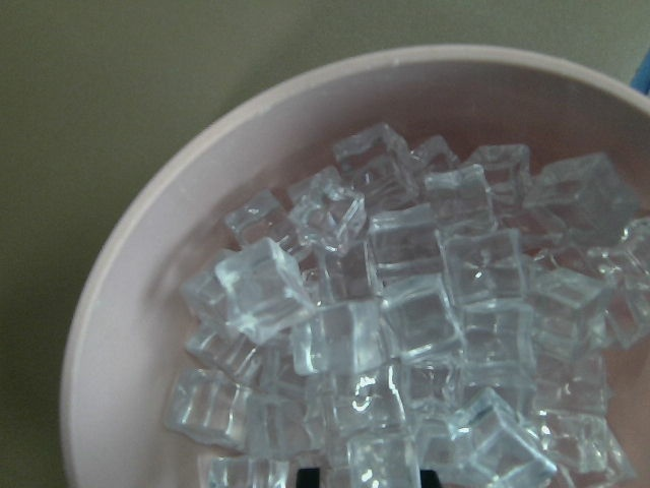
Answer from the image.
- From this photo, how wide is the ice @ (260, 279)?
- 25 mm
